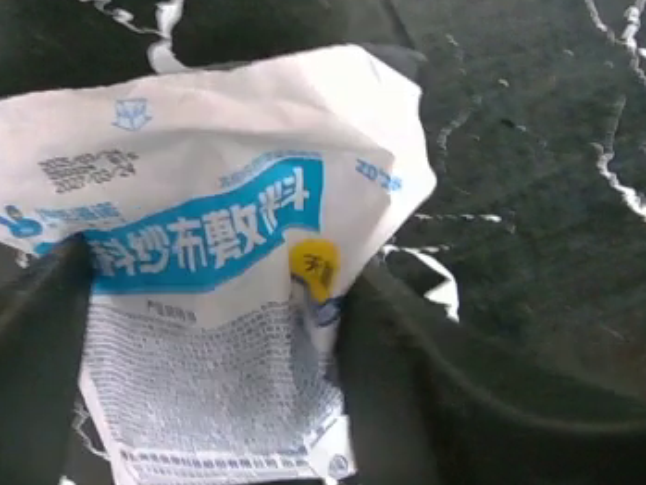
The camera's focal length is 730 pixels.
Which is further into the scene, the point at column 589, row 308 or the point at column 136, row 445?
(a) the point at column 589, row 308
(b) the point at column 136, row 445
a

Which is further into the scene, the point at column 485, row 139 or the point at column 380, row 154?
(a) the point at column 485, row 139
(b) the point at column 380, row 154
a

At what distance from the camera does the point at column 237, row 343 appear?
(a) 21.6 cm
(b) 13.9 cm
(c) 5.8 cm
(d) 9.0 cm
b

So how far away from us is the point at column 545, row 15 in this picture?
(a) 13.9 cm
(b) 30.6 cm
(c) 6.3 cm
(d) 2.9 cm
a

Please report the distance between the lens and the point at column 219, row 334.
(a) 13.8 cm
(b) 40.7 cm
(c) 23.7 cm
a

